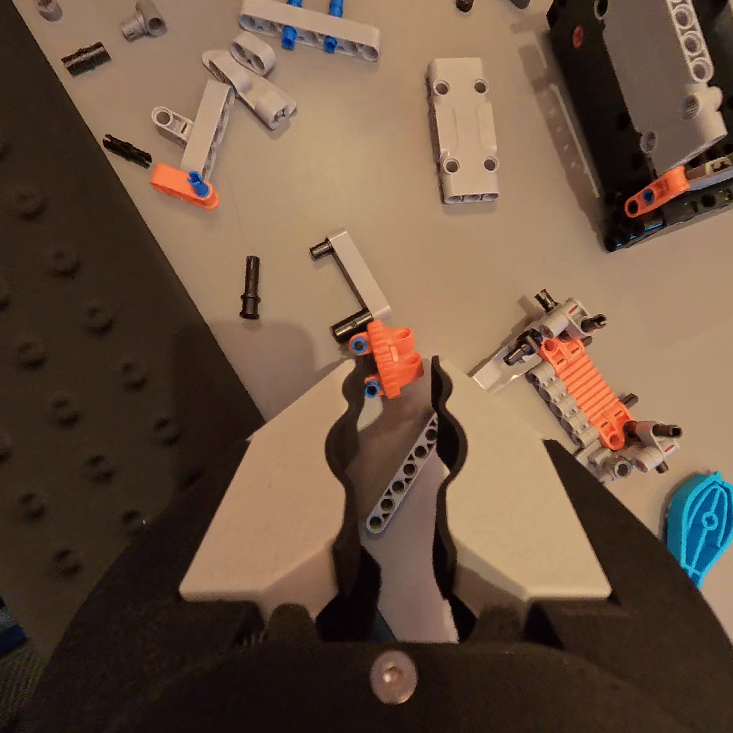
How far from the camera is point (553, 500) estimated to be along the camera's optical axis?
7.4 cm

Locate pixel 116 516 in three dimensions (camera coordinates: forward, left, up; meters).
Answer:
(0.137, 0.081, -0.051)

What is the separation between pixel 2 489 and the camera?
0.137 m

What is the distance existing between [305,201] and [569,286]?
117 mm

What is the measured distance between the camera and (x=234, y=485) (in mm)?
82

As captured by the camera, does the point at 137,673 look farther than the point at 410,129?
No

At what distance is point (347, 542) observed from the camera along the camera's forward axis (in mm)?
70

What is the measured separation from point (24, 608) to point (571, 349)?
0.703 ft

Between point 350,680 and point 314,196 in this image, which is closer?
point 350,680

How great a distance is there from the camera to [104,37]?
0.577 ft

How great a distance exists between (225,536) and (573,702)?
0.188 ft

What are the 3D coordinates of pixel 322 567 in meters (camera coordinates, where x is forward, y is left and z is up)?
(0.066, 0.007, -0.034)

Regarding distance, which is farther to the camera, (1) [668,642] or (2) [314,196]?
(2) [314,196]

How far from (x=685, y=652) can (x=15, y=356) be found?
18.7cm

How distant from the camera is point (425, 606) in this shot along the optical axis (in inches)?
6.07

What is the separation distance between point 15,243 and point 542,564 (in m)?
0.181

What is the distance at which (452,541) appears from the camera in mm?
68

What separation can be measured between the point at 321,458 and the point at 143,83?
0.173 meters

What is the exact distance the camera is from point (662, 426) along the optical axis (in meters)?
0.138

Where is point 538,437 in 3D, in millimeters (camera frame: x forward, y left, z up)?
(90, -41, -17)

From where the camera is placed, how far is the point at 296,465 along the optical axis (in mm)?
86
